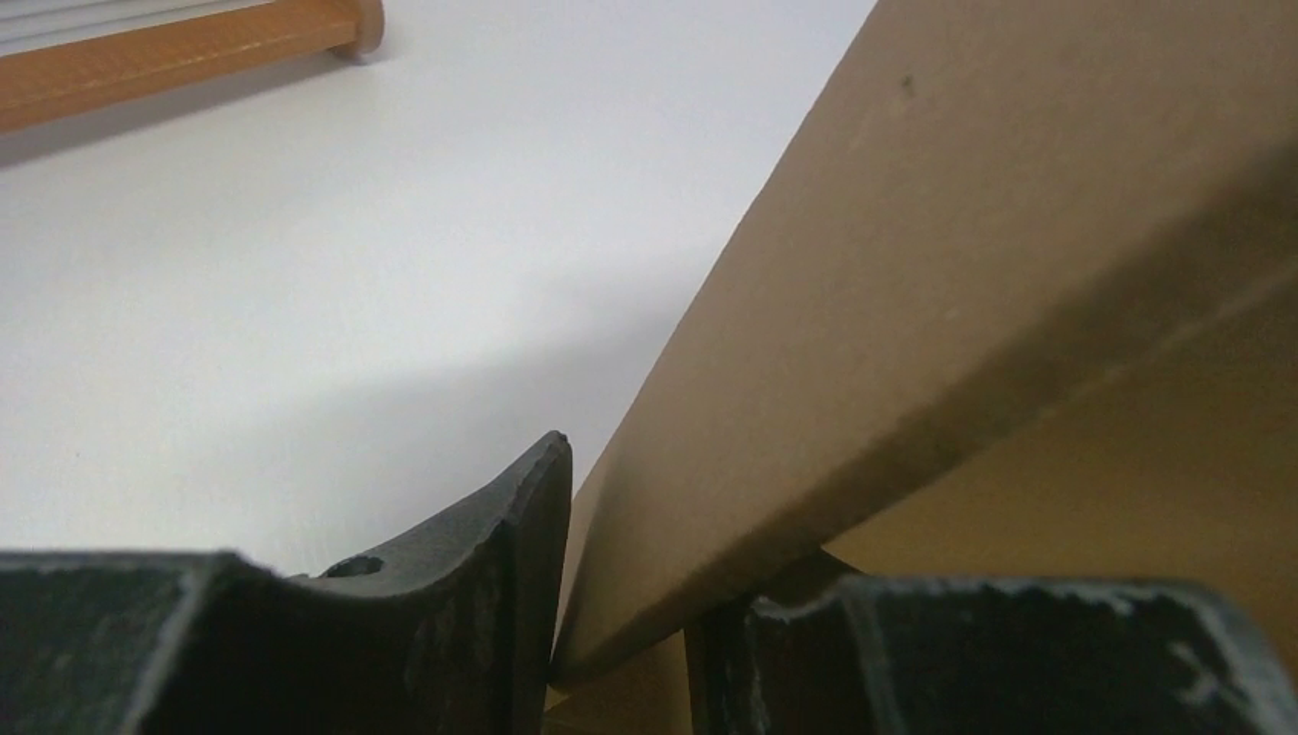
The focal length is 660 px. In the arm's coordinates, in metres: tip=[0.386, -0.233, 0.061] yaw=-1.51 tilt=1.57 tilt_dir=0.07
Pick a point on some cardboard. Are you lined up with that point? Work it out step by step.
Cardboard: pixel (931, 184)
Going straight down, the gripper lands at: (568, 536)
Offset right in the image ≈ -0.001 m
Offset up in the image ≈ -0.032 m (measured parallel to the ground, though from here the point appears above the landing spot)
Image right, in the arm's axes = (cos(yaw), sin(yaw)) = (cos(-1.51), sin(-1.51)) = (0.061, -0.998)
Image up, in the arm's axes = (-sin(yaw), cos(yaw)) = (0.998, 0.061)
Move = offset right × image right + offset up × image up = -0.001 × (0.061, -0.998) + (-0.032) × (0.998, 0.061) = (-0.032, -0.001) m
Goal = tip + move = (0.386, -0.233) + (-0.032, -0.001) = (0.354, -0.234) m
Distance to move = √((-0.032)² + (-0.001)²) = 0.032 m
Lined up (within 0.02 m)? 0.032 ≥ 0.02, so no
